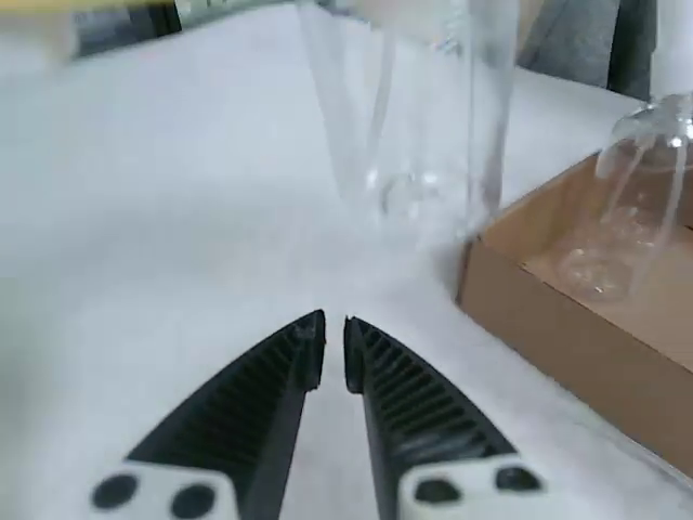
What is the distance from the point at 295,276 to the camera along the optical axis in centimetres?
28.5

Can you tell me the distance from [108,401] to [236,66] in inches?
16.60

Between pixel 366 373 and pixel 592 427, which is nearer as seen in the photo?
pixel 366 373

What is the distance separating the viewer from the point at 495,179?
361 millimetres

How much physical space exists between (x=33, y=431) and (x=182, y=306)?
0.088m

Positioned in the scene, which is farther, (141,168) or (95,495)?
(141,168)

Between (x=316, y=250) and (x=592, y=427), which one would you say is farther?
(x=316, y=250)

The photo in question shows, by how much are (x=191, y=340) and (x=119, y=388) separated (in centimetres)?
3.8

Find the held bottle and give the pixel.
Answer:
[418,109]

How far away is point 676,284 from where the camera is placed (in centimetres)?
27.6

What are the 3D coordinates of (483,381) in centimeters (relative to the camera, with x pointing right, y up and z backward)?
(6.0, -5.7, -23.0)

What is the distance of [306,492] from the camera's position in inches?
7.59

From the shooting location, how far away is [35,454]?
0.677 feet

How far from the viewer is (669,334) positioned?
25.2cm

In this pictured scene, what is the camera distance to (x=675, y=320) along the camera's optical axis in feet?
0.848

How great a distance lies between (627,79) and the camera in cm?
43.5

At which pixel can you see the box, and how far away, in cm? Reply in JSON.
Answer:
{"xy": [541, 314], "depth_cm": 21.5}

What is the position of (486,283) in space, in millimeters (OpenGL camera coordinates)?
(62, -11, -232)

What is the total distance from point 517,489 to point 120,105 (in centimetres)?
50.1
